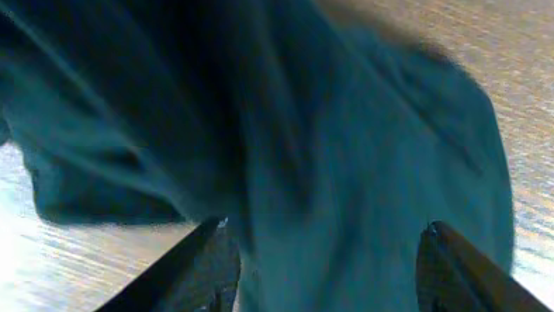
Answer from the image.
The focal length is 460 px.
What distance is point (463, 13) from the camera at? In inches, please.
approximately 8.5 inches

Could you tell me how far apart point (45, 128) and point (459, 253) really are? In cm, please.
approximately 20.1 centimetres

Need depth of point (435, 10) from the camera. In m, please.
approximately 0.216 metres

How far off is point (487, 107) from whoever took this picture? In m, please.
approximately 0.217 metres

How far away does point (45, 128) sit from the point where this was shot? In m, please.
approximately 0.220 metres

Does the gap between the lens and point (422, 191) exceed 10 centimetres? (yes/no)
yes

